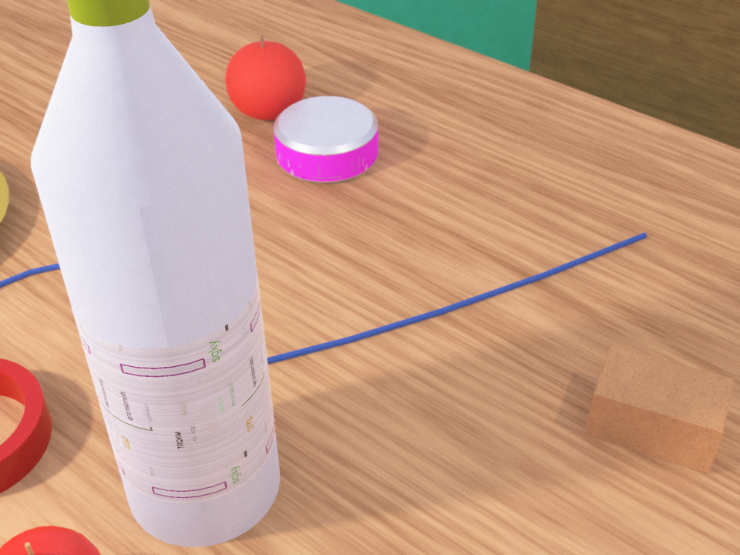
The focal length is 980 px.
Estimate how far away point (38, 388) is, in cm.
59.2
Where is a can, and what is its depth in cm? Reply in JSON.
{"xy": [326, 139], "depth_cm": 77.3}
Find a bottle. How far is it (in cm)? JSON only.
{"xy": [160, 274], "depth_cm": 40.6}
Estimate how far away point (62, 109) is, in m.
0.38
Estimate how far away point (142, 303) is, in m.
0.41
